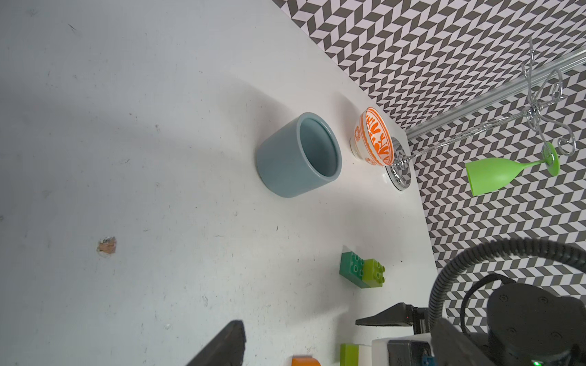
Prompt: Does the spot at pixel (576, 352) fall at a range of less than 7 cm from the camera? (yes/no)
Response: No

